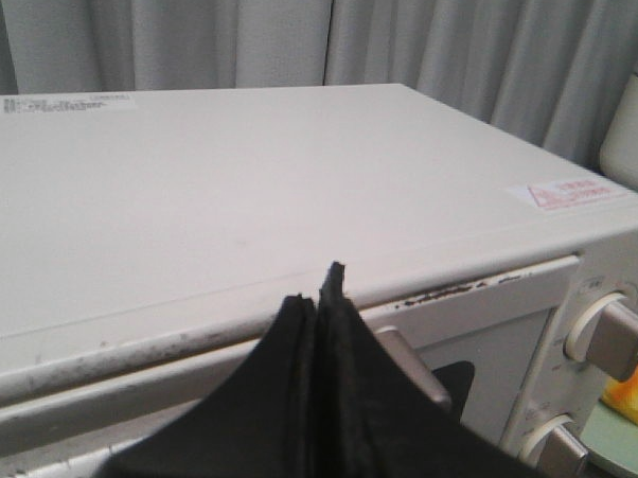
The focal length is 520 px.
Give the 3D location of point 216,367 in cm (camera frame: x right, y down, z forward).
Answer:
(-2.5, 3.1, 12.9)

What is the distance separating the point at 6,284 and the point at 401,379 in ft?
0.347

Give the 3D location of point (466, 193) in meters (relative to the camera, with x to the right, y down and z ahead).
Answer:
(0.061, -0.019, 0.212)

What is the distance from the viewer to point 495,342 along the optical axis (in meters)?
0.199

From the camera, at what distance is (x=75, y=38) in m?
0.418

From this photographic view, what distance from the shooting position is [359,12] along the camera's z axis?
50.8 centimetres

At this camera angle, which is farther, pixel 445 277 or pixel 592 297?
pixel 592 297

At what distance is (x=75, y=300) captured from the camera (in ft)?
0.432

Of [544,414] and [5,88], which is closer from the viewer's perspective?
[544,414]

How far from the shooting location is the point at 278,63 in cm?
50.3

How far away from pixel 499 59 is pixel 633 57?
249 millimetres

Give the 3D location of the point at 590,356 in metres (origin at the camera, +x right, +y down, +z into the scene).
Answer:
(0.117, 0.050, 0.227)

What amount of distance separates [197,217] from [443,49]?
0.479m

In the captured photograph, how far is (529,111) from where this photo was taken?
68.5 cm

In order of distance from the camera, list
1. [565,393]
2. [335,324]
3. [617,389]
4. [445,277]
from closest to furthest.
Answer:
[335,324] → [445,277] → [565,393] → [617,389]

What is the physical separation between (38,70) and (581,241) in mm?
414

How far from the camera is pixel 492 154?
25.9 centimetres

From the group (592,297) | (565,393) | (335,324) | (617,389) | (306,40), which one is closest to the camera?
(335,324)

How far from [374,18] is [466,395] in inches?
16.69

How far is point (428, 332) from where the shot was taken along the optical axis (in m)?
0.169

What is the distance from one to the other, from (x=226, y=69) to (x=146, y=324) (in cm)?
41.7

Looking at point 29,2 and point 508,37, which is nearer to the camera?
point 29,2

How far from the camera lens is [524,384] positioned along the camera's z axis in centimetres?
22.9
